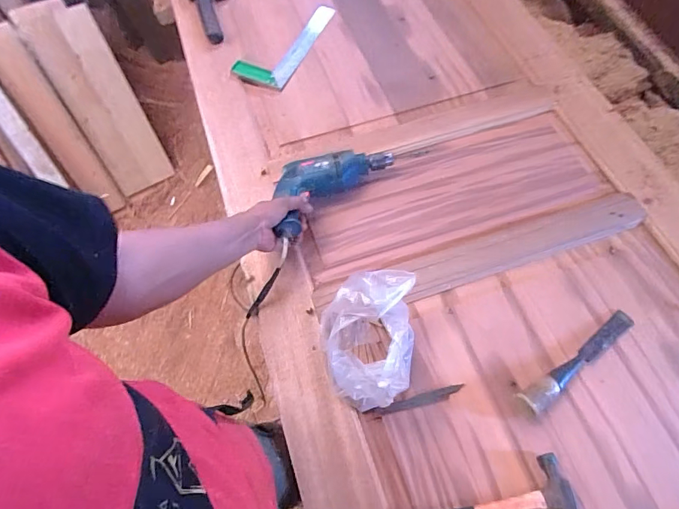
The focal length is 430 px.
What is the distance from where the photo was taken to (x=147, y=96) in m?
2.333

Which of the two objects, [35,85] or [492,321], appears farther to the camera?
[35,85]

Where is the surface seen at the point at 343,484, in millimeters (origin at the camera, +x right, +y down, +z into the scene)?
(5, 320, 586)

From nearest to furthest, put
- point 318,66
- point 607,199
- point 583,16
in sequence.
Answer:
point 607,199 → point 318,66 → point 583,16

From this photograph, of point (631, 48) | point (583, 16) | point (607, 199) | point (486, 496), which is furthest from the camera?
point (583, 16)

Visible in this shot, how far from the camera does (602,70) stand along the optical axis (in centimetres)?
121.0

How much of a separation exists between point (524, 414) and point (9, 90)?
202.4 cm

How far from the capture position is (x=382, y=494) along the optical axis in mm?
578

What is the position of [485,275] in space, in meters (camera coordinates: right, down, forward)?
(0.255, 0.038, 0.738)

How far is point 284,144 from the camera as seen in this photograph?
927mm

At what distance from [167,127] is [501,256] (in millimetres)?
2027

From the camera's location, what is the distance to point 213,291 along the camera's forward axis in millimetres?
1735

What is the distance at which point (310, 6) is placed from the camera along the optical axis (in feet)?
4.154

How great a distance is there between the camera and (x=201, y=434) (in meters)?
0.424

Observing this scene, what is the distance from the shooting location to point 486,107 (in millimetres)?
951

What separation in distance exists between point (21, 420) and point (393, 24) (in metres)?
1.237

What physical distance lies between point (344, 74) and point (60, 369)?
3.199 ft

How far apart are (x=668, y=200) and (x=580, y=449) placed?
20.58 inches

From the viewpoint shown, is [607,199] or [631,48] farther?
[631,48]

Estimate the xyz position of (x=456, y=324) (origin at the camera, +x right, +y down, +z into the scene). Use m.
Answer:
(0.194, 0.116, 0.702)

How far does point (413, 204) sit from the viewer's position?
82.1cm

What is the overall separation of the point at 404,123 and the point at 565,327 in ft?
1.714

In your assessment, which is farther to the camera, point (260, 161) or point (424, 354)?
point (260, 161)
